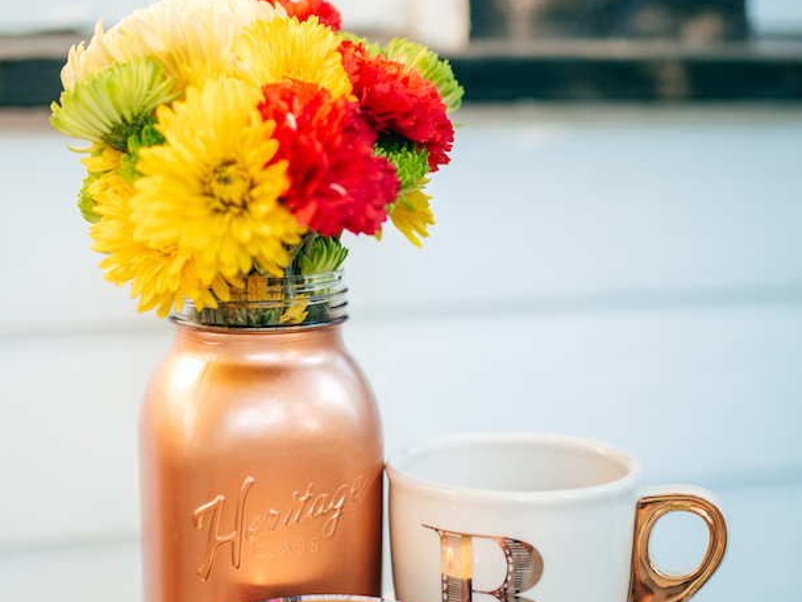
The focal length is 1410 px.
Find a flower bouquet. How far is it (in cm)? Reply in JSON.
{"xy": [248, 149], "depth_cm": 48.8}
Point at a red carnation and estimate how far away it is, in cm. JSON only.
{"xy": [329, 160], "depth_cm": 49.5}
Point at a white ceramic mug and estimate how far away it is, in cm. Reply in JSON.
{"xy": [541, 576], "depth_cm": 54.0}
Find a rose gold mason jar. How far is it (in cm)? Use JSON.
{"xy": [257, 463], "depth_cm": 54.1}
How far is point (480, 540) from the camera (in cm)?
54.2
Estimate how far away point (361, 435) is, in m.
0.565
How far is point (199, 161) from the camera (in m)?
0.487
